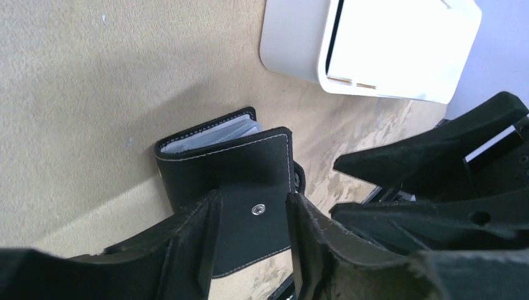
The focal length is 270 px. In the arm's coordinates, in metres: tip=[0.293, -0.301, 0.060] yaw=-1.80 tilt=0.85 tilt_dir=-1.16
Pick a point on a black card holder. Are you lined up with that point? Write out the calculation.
Black card holder: pixel (231, 156)
Where the gripper would land if lowered vertically: (242, 188)
Error right in the image: about -0.006 m
Error up in the image: about 0.020 m
Image right, in the arm's axes = (cos(yaw), sin(yaw)) = (cos(-1.80), sin(-1.80)) = (-0.227, -0.974)
Image up, in the arm's axes = (-sin(yaw), cos(yaw)) = (0.974, -0.227)
Move = error right * image right + error up * image up = -0.006 * (-0.227, -0.974) + 0.020 * (0.974, -0.227) = (0.021, 0.001) m
Goal = tip + move = (0.293, -0.301) + (0.021, 0.001) = (0.314, -0.300) m
Distance to move = sqrt(0.021^2 + 0.001^2) = 0.021 m
Lined up (within 0.02 m)? 0.021 >= 0.02, so no
